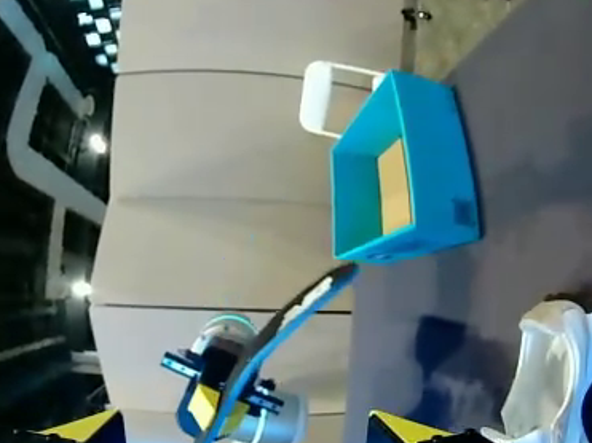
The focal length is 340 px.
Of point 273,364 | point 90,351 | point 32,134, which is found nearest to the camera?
point 273,364

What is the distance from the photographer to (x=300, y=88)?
2032mm

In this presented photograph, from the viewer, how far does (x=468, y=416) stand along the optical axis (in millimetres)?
444

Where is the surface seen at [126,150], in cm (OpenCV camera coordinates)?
(-99.4, -47.5, 183.6)

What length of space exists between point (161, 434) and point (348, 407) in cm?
146.8

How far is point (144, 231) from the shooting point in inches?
70.36

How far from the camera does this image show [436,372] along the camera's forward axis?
565 millimetres

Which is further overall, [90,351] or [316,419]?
[90,351]

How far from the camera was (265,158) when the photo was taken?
203.6 centimetres

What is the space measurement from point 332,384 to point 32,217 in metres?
5.171

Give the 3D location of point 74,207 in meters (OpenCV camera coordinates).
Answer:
(-3.925, -0.432, 5.127)

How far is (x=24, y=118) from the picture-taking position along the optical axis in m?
3.649

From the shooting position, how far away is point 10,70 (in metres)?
3.104

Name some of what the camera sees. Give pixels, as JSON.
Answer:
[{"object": "insole", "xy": [265, 349]}]

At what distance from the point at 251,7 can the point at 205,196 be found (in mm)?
1274

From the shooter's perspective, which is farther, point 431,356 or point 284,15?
point 284,15

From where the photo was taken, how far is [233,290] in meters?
1.731

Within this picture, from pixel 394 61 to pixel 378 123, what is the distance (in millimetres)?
1701
